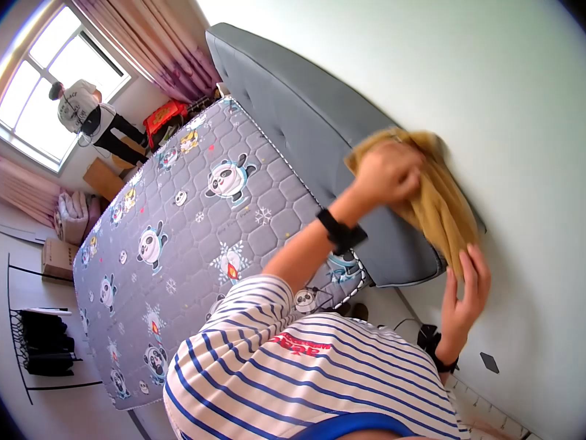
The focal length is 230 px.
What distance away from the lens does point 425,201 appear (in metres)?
0.297

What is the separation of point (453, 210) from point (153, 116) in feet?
8.651

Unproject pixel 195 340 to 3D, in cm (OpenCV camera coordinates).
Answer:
(-9.5, 11.3, 18.0)

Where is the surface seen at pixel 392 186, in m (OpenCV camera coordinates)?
(0.153, -0.054, 0.322)

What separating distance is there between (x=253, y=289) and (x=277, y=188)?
2.547 ft

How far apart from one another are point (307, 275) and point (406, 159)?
0.249 metres

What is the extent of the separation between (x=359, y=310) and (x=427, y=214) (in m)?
1.102

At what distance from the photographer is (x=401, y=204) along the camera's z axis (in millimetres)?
338

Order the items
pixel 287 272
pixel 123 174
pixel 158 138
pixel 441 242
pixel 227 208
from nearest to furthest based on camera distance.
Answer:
pixel 441 242 → pixel 287 272 → pixel 227 208 → pixel 158 138 → pixel 123 174

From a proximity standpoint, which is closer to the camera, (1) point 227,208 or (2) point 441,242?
(2) point 441,242

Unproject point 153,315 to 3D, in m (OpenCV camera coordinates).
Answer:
(-0.796, 0.517, 1.012)

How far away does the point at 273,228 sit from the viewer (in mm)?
990

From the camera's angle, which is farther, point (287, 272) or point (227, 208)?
point (227, 208)

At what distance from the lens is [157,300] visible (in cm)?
104.8

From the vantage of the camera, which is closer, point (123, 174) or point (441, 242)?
point (441, 242)

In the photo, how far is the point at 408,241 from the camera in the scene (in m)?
0.373

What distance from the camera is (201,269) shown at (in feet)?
3.356

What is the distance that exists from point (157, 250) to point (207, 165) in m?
0.571

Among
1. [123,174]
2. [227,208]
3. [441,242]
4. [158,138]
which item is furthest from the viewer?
[123,174]

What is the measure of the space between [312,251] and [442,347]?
276mm

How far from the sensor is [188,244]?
107.2 cm

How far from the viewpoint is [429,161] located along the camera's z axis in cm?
33.6

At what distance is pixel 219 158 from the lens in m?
1.196
